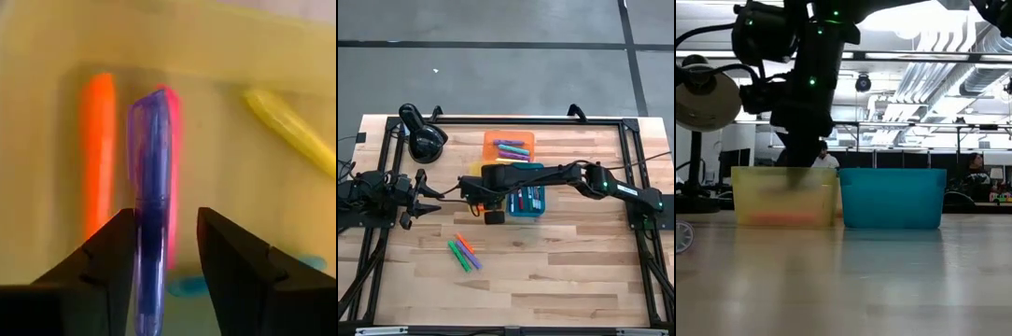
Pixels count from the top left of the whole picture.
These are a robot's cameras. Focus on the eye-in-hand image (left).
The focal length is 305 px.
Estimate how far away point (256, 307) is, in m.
0.063
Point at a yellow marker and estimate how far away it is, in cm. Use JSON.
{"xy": [302, 140], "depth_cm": 15.6}
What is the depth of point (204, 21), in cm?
14.1
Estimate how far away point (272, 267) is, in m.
0.064
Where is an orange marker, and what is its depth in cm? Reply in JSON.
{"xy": [99, 140], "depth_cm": 13.8}
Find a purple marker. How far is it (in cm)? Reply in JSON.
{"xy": [150, 159], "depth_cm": 11.2}
